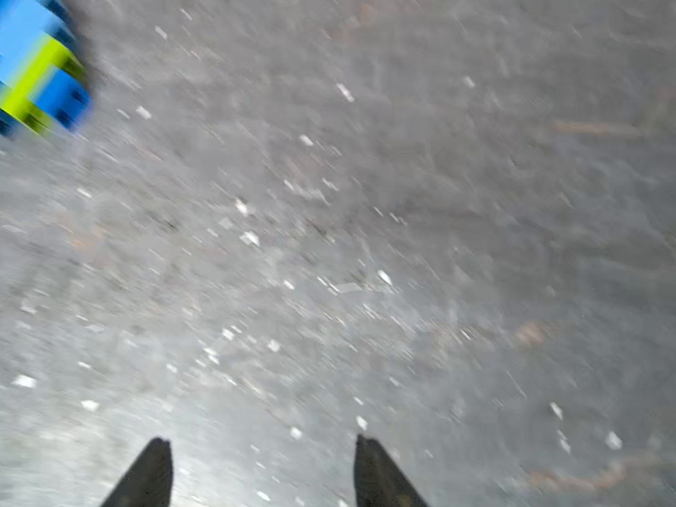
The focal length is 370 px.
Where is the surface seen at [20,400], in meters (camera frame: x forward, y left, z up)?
(0.243, 0.236, -0.103)

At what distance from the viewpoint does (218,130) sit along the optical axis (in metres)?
0.296

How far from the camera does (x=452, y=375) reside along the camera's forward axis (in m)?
0.318

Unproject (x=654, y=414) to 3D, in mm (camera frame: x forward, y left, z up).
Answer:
(351, -244, -118)

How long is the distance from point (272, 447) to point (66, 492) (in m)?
0.152

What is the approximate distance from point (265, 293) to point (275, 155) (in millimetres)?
106

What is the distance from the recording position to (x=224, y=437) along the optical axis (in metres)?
0.274

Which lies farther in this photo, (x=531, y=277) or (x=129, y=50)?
(x=531, y=277)

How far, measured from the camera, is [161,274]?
0.274m

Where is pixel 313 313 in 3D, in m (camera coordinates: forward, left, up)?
(0.298, 0.022, -0.044)

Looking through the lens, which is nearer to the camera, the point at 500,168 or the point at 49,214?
the point at 49,214

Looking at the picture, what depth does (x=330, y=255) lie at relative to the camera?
30.6 centimetres

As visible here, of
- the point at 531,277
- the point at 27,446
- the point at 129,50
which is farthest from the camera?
the point at 531,277

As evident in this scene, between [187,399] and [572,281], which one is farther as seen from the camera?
[572,281]

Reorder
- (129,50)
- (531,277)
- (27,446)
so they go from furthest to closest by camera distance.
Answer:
(531,277)
(129,50)
(27,446)

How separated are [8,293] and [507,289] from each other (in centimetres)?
39.7

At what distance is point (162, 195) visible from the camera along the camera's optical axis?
281 millimetres

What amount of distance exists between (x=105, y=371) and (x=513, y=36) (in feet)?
1.434

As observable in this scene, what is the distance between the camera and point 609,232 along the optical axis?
0.362m

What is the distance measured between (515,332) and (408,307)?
8.9cm

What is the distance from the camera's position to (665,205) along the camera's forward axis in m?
0.376

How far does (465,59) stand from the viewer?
0.352m

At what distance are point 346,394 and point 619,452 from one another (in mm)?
219
